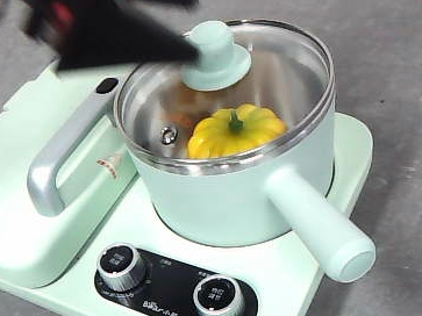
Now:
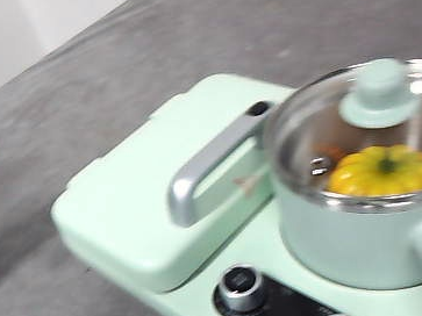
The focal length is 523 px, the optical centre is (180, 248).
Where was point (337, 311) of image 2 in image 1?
[213, 273]
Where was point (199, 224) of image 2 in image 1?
[68, 211]
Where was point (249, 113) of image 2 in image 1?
[98, 91]
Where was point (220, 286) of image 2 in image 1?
[99, 269]
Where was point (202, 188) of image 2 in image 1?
[66, 174]
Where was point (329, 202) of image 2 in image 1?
[189, 169]
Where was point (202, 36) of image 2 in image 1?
hidden
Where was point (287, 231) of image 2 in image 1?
[156, 204]
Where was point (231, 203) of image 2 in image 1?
[98, 185]
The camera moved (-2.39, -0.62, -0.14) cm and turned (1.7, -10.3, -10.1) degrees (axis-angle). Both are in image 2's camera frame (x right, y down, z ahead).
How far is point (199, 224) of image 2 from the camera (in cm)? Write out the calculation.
In image 1: (68, 211)
Lens distortion: small
With the camera's turn undone = (68, 211) rotated by (-1.7, 10.3, 10.1) degrees = (170, 217)
Shift in x = 170 - 199 = -29 px
Pixels from centre = 170 - 180 = -10 px
Depth = (focal length × move right - pixels from centre × move ahead) / shift = (523 × (-2.39) - (-10) × (-0.14)) / (-29) = (-1249.97 - 1.4) / (-29) = -1251.37 / (-29) = 43.2 cm
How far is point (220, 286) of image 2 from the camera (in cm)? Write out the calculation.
In image 1: (99, 269)
Lens distortion: small
With the camera's turn undone = (99, 269) rotated by (-1.7, 10.3, 10.1) degrees = (189, 278)
Shift in x = 189 - 220 = -31 px
Pixels from centre = 189 - 180 = 9 px
Depth = (focal length × move right - pixels from centre × move ahead) / shift = (523 × (-2.39) - 9 × (-0.14)) / (-31) = (-1249.97 - (-1.26)) / (-31) = -1248.71 / (-31) = 40.3 cm
